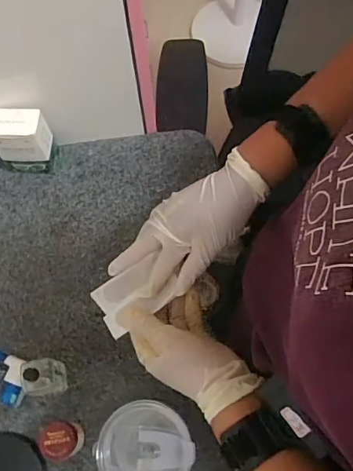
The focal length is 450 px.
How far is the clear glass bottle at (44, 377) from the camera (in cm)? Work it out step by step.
Edge pixels: (20, 376), (67, 376)
Real size ≈ 5.5 cm
Size in pixels = 67 - 20 = 47 px
Depth = focal length × real size / size in pixels = 450 × 5.5 / 47 = 52.7 cm
